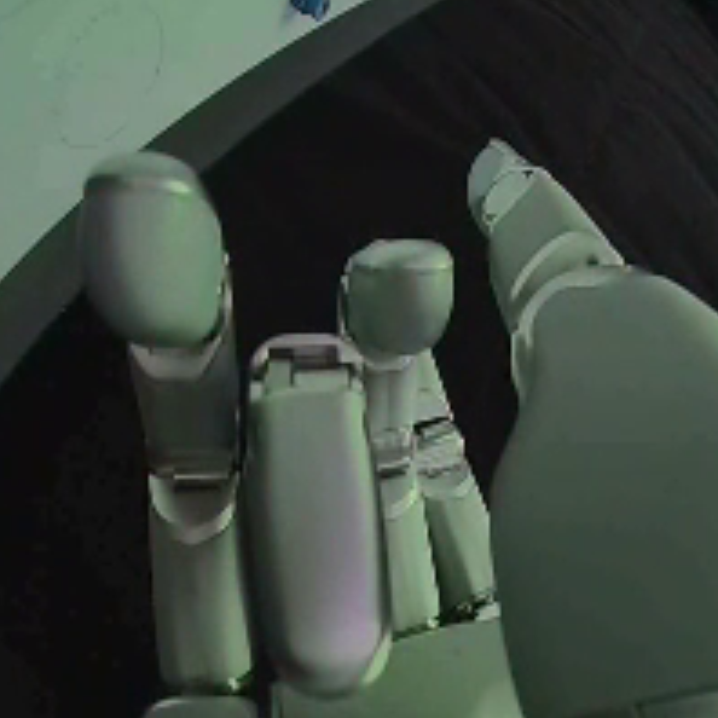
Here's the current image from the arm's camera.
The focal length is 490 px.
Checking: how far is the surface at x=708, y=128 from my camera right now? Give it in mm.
1324 mm
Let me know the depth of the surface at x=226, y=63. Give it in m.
0.282 m
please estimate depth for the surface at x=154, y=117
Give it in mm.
257 mm
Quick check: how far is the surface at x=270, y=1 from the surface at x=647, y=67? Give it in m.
1.572 m
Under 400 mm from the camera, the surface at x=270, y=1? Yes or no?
Yes
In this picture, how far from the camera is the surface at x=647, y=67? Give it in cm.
131.9 cm
